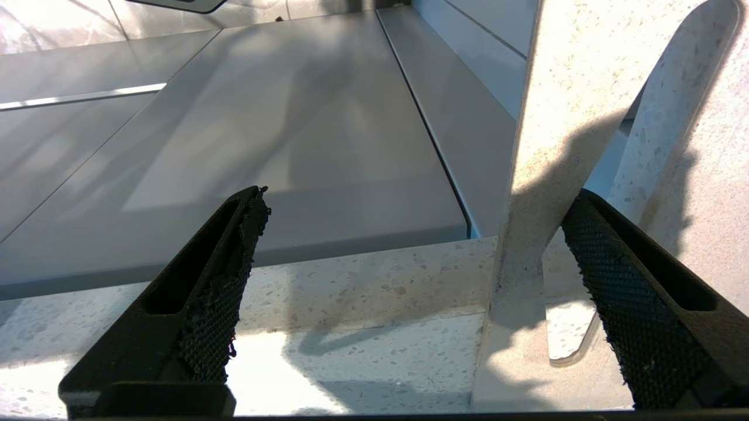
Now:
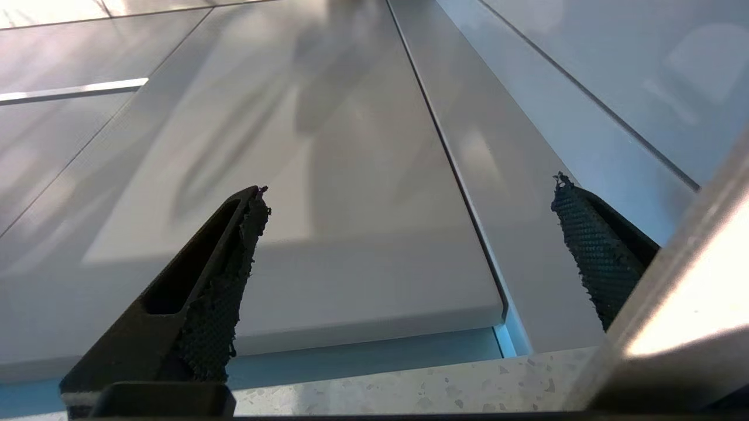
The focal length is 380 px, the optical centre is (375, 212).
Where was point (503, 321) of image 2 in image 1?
[469, 236]
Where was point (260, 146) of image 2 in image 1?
[266, 128]
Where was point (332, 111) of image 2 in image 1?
[328, 102]
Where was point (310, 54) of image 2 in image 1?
[308, 62]
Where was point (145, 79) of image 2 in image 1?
[163, 84]
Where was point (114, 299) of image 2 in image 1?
[148, 234]
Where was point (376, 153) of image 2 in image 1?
[365, 129]
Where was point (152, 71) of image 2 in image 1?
[169, 77]
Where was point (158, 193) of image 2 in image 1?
[180, 164]
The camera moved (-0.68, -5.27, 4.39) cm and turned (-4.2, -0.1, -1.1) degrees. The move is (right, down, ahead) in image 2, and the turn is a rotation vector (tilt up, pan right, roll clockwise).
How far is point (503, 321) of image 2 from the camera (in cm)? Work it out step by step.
In image 1: (469, 236)
Lens distortion: small
With the camera's turn undone = (469, 236) rotated by (4.2, 0.1, 1.1) degrees = (469, 210)
Disparity in y = 210 − 321 = -111 px
Pixels from centre = 210 − 212 = -2 px
Depth = (focal length × move down − pixels from centre × move ahead) / disparity = (380 × (-5.27) − (-2) × 4.39) / (-111) = (-2002.6 − (-8.78)) / (-111) = -1993.82 / (-111) = 18.0 cm
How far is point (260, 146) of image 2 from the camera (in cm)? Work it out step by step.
In image 1: (266, 128)
Lens distortion: small
With the camera's turn undone = (266, 128) rotated by (4.2, 0.1, 1.1) degrees = (267, 96)
Disparity in y = 96 − 146 = -50 px
Pixels from centre = 96 − 212 = -116 px
Depth = (focal length × move down − pixels from centre × move ahead) / disparity = (380 × (-5.27) − (-116) × 4.39) / (-50) = (-2002.6 − (-509.24)) / (-50) = -1493.36 / (-50) = 29.9 cm
